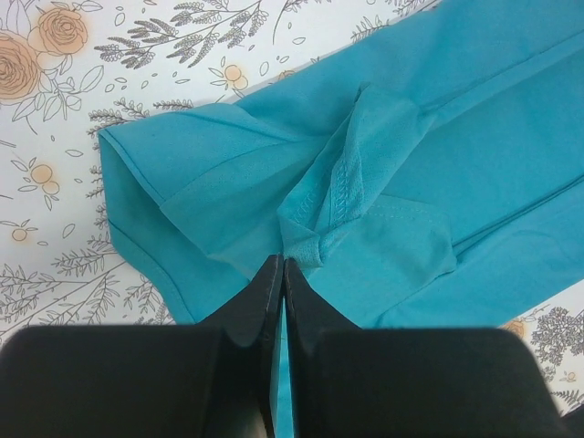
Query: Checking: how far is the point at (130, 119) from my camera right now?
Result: 229 mm
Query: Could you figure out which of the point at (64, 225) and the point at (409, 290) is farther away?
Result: the point at (409, 290)
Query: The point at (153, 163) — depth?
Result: 211 mm
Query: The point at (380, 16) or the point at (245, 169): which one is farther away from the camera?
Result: the point at (380, 16)
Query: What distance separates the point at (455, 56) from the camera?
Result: 254 mm
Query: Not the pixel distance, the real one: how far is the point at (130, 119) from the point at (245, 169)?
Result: 87 mm
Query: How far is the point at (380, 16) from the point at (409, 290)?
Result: 202 mm
